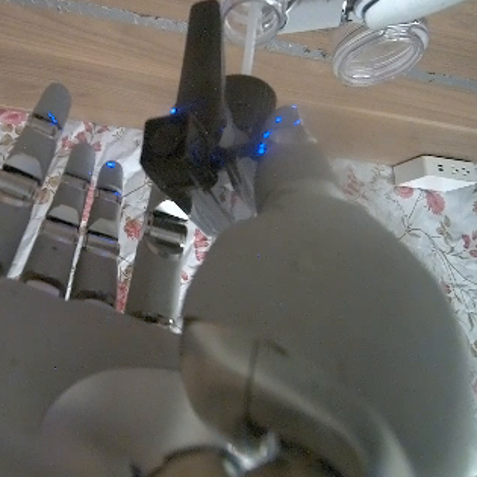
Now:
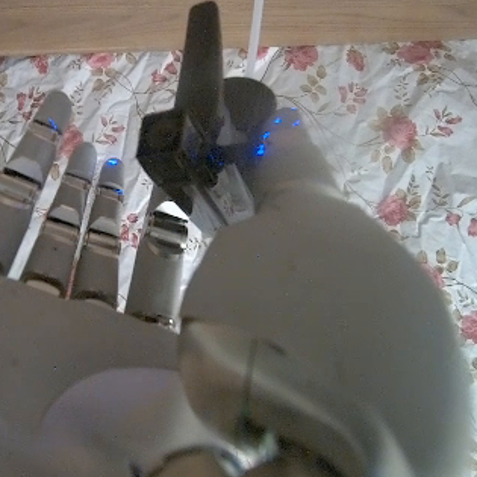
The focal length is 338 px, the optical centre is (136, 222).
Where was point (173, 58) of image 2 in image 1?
[85, 128]
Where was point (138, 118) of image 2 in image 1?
hidden
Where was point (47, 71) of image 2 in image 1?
out of view
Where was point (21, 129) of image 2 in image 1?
out of view
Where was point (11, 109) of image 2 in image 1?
out of view
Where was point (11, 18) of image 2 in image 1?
out of view
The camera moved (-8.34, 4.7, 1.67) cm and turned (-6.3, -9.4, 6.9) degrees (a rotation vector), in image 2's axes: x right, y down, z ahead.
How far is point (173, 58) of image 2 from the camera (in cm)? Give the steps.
In image 1: (85, 128)
Lens distortion: small, but non-square pixels can throw off triangulation
Depth ≈ 60.9 cm
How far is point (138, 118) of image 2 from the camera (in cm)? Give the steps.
In image 1: hidden, so can't triangulate
Depth ≈ 59.7 cm
